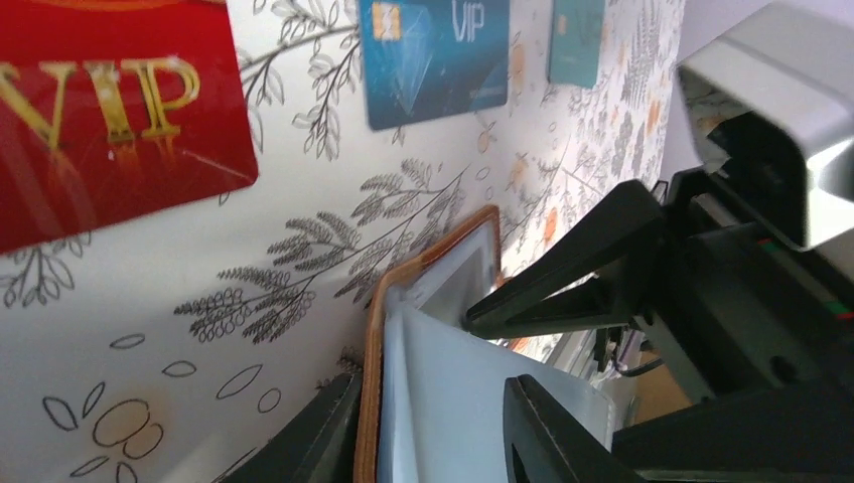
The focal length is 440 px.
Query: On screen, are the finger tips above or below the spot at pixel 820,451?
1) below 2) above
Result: 2
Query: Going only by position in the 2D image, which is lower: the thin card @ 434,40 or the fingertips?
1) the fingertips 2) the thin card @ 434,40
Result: 1
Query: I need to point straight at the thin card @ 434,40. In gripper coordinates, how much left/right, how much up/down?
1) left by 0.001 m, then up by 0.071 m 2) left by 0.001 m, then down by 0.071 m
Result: 1
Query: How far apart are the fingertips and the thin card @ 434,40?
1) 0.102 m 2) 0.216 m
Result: 1
